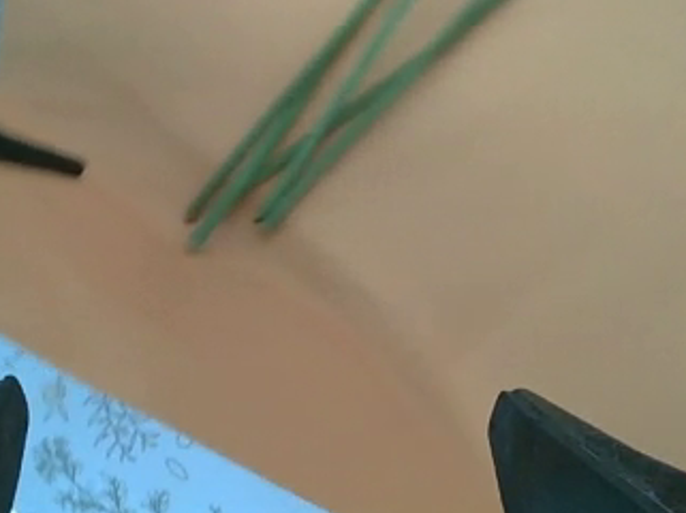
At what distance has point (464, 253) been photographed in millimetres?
322

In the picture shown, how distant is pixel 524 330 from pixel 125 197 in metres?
0.16

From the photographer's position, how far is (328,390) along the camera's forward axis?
0.31m

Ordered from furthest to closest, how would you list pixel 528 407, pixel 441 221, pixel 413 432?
1. pixel 441 221
2. pixel 413 432
3. pixel 528 407

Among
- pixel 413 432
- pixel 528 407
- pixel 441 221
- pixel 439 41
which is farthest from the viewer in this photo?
pixel 439 41

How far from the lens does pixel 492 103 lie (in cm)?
33.8

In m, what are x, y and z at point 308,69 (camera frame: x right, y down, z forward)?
(-0.015, -0.078, 0.357)

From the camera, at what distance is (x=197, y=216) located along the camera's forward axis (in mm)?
341

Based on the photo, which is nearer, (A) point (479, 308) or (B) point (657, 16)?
(A) point (479, 308)

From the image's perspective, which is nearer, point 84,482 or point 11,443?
point 11,443

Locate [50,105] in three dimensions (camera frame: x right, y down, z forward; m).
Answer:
(-0.134, -0.069, 0.377)

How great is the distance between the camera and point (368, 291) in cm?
32.4

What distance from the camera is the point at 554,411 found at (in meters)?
0.13

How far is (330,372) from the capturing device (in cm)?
31.4

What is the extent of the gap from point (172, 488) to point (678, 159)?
224 millimetres

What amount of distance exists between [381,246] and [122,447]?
0.13 metres

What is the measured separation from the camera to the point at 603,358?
301 millimetres

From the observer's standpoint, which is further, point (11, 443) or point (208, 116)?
point (208, 116)

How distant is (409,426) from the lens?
0.30 meters

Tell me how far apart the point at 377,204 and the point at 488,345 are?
0.230 ft

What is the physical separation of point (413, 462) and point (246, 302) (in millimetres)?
87

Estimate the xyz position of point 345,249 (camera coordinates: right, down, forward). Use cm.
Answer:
(0.0, -0.3, 33.1)

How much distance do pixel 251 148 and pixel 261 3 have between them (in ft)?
0.23
